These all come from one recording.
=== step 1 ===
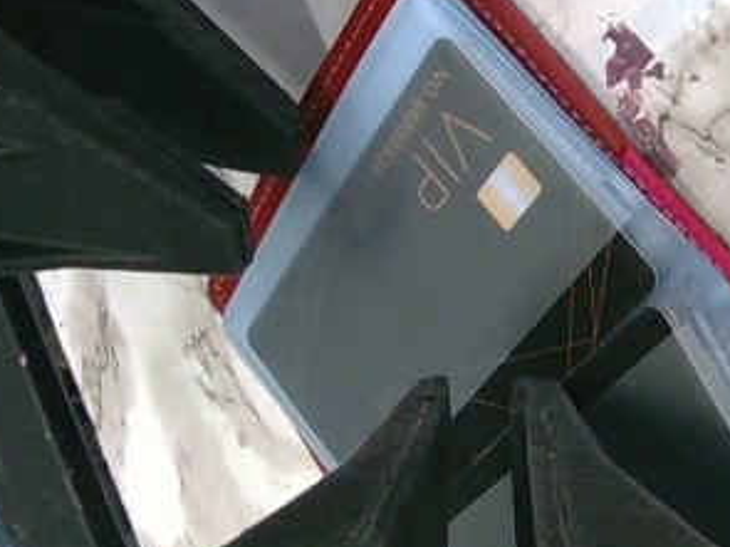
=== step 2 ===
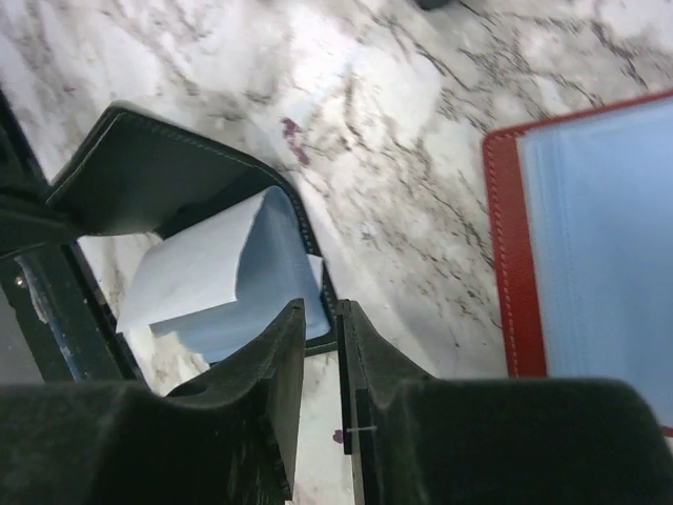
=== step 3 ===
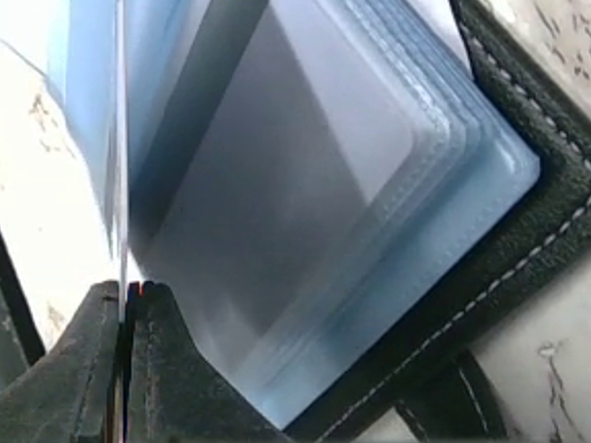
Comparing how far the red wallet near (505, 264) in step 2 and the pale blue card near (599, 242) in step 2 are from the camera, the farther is the red wallet.
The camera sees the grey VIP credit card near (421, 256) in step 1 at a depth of 171 mm.
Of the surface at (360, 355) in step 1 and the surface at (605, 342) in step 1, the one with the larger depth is the surface at (360, 355) in step 1.
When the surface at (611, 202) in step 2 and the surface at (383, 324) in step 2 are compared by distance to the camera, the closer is the surface at (611, 202) in step 2.
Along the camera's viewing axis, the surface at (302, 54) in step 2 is 180 mm out.
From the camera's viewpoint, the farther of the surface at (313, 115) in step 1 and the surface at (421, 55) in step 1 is the surface at (313, 115) in step 1.
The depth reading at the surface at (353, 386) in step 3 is 145 mm.
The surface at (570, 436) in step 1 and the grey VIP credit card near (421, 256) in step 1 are 64 mm apart.
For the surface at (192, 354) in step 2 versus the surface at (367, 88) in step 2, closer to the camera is the surface at (367, 88) in step 2.
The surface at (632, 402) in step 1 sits 137 mm from the camera.
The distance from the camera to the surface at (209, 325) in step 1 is 245 mm.
